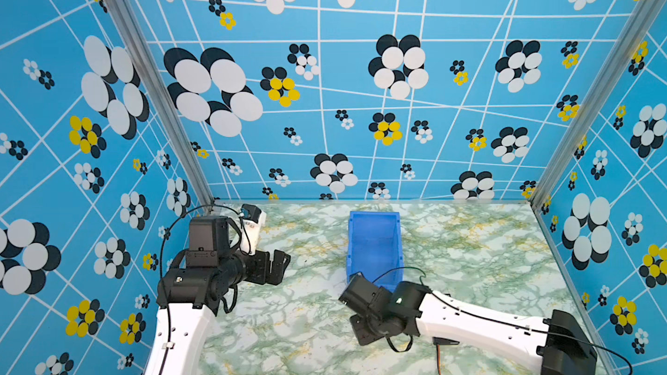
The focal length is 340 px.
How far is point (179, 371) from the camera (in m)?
0.42
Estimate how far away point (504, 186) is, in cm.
121.4
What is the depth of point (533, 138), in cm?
106.6
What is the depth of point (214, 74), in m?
0.92
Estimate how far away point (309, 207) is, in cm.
121.5
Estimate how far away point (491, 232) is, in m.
1.14
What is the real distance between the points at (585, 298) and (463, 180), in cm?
51.7
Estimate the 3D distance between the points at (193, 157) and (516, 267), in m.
1.08
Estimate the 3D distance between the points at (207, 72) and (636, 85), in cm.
108.1
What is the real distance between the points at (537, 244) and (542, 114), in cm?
40.1
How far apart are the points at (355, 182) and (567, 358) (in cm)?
89.2
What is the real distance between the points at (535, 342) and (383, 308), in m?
0.24
